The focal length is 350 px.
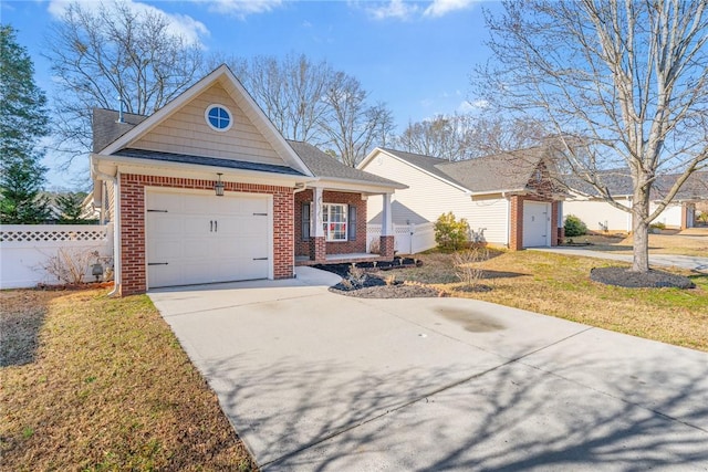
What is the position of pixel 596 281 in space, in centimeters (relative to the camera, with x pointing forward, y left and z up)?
(918, -642, -120)

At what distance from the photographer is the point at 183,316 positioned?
5609 mm

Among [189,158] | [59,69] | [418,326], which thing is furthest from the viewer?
[59,69]

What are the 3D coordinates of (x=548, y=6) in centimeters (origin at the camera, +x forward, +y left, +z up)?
(880, -492, 583)

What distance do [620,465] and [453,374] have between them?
1516mm

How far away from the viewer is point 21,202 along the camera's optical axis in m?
13.3

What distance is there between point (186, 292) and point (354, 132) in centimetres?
2566

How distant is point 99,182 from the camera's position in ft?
42.3

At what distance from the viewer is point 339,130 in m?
30.2

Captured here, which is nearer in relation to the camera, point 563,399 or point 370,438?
point 370,438

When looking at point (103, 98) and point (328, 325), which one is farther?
point (103, 98)

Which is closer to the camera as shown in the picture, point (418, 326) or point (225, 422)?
point (225, 422)

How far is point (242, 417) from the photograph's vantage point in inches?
111

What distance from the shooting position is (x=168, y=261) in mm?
7844

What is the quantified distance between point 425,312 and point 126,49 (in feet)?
79.0

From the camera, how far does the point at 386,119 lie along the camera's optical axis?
1225 inches

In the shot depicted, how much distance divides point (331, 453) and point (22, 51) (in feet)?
91.7

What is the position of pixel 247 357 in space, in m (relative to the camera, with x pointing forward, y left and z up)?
(4.04, 1.24, -1.41)

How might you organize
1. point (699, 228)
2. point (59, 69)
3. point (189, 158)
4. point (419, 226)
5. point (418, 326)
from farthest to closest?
point (699, 228) → point (59, 69) → point (419, 226) → point (189, 158) → point (418, 326)

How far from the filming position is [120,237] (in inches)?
278

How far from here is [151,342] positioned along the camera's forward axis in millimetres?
4445

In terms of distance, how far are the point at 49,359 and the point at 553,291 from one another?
30.2ft

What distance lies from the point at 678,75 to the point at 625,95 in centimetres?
112
